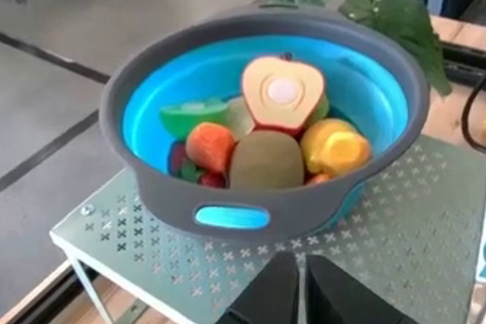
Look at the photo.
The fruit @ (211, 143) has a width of 0.030 m.
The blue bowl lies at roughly 0.347 m from the camera.
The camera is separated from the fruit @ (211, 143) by 0.295 m.
